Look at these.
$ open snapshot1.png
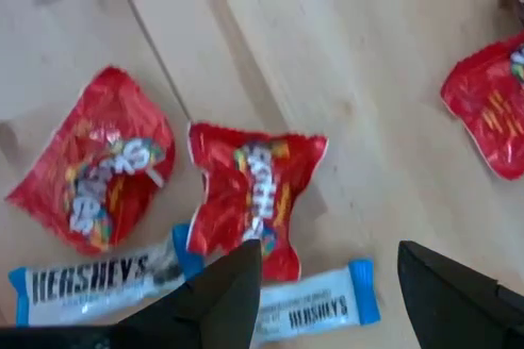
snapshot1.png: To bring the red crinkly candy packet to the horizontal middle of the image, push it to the right.
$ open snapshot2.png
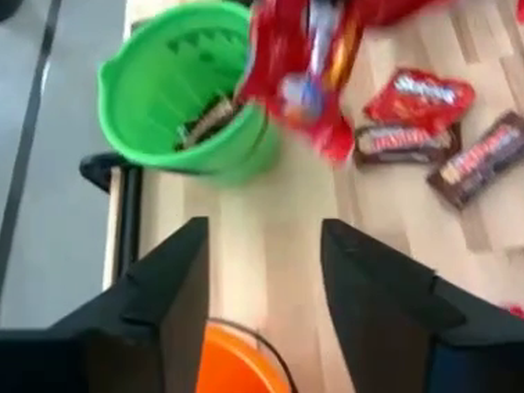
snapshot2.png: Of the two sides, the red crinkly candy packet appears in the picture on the right.
